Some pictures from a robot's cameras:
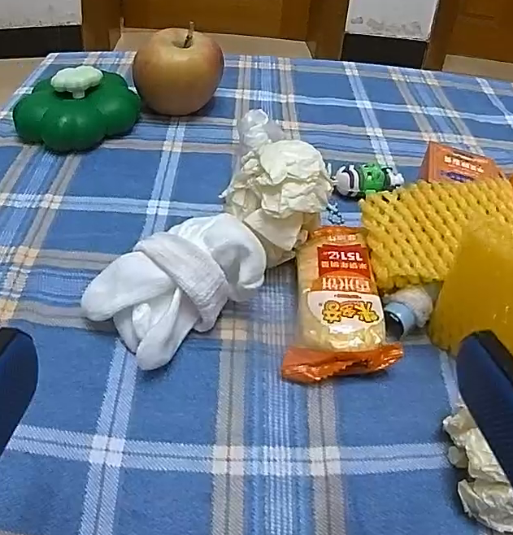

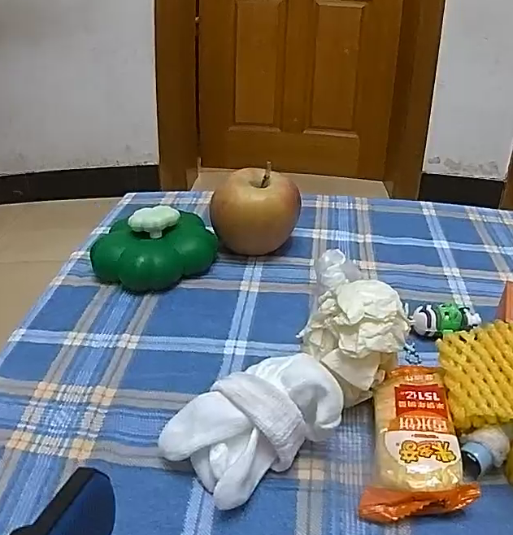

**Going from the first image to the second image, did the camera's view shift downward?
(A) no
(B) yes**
A

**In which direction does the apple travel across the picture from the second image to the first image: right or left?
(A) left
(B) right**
A

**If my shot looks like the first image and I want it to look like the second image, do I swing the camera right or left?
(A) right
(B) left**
B

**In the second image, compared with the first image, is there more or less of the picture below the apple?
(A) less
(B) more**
A

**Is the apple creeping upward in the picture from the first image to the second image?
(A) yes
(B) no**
B

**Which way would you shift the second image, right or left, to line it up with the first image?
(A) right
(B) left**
B

